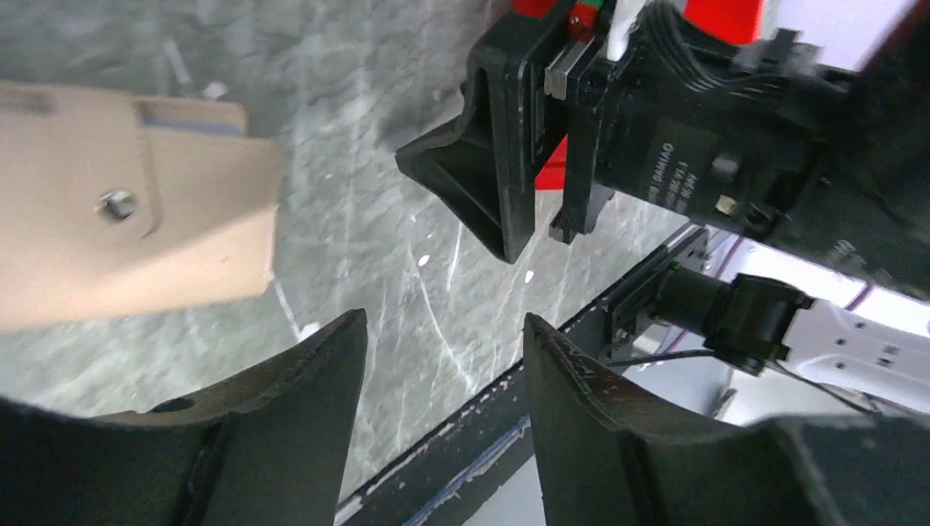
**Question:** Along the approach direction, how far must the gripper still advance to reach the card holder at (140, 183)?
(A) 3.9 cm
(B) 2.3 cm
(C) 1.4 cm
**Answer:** (A)

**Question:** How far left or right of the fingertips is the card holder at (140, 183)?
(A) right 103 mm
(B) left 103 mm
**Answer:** (B)

